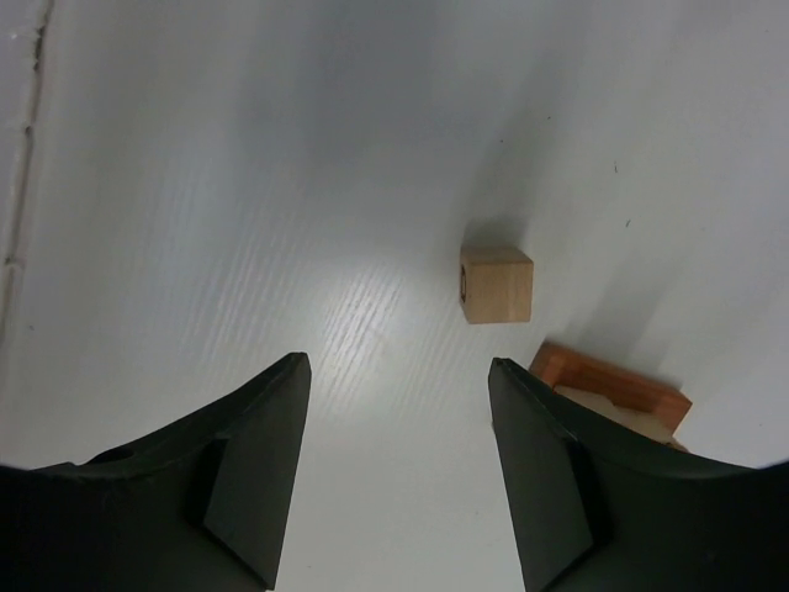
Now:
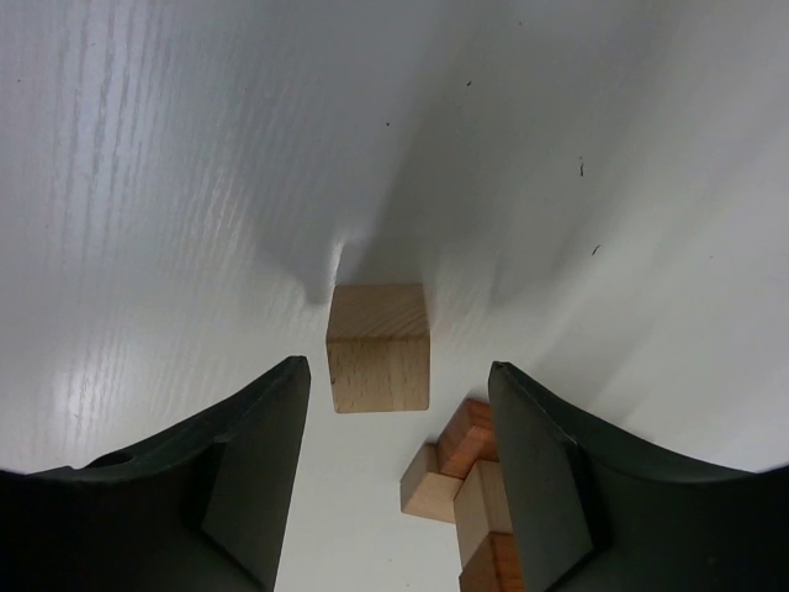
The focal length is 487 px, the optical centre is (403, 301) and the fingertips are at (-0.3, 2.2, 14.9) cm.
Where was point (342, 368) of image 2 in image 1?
[476, 284]
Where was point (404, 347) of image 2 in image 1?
[518, 269]
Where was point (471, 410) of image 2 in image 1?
[549, 347]
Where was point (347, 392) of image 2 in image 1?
[477, 305]
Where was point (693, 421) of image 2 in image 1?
[712, 364]
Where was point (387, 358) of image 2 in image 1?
[507, 277]
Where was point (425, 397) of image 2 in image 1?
[528, 313]
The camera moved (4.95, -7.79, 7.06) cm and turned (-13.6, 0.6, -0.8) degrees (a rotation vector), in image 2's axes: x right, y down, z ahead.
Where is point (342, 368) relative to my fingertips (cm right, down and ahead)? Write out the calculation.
In image 1: (476, 284)
Lens distortion: small
Corrected for the turn = (476, 284) rotated by (13.6, -0.6, 0.8) degrees = (474, 166)
Parallax in y = 166 - 368 = -202 px
Pixels from centre = 166 - 301 = -135 px
Depth = (focal length * move down - pixels from centre * move ahead) / parallax = (487 * (-7.79) - (-135) * 7.06) / (-202) = (-3793.73 - (-953.1)) / (-202) = -2840.63 / (-202) = 14.1 cm
Right of the camera = (x - centre x) * depth / focal length = (342 - 403) * 14.1 / 487 = -1.8 cm
Down from the camera = (y - centre y) * depth / focal length = (368 - 301) * 14.1 / 487 = 1.9 cm
From the fingertips = (right, down, depth) - fingertips = (-1.8, 1.9, 14.1) - (-0.3, 2.2, 14.9) = (-1.5, -0.3, -0.8) cm
Between the fingers? yes
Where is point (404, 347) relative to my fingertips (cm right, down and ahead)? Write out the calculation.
In image 1: (518, 269)
Lens distortion: small
Corrected for the turn = (518, 269) rotated by (13.6, -0.6, 0.8) degrees = (519, 151)
Parallax in y = 151 - 347 = -196 px
Pixels from centre = 151 - 301 = -150 px
Depth = (focal length * move down - pixels from centre * move ahead) / parallax = (487 * (-7.79) - (-150) * 7.06) / (-196) = (-3793.73 - (-1059)) / (-196) = -2734.73 / (-196) = 14.0 cm
Right of the camera = (x - centre x) * depth / focal length = (404 - 403) * 14.0 / 487 = 0.0 cm
Down from the camera = (y - centre y) * depth / focal length = (347 - 301) * 14.0 / 487 = 1.3 cm
From the fingertips = (right, down, depth) - fingertips = (0.0, 1.3, 14.0) - (-0.3, 2.2, 14.9) = (0.3, -0.9, -0.9) cm
Between the fingers? maybe
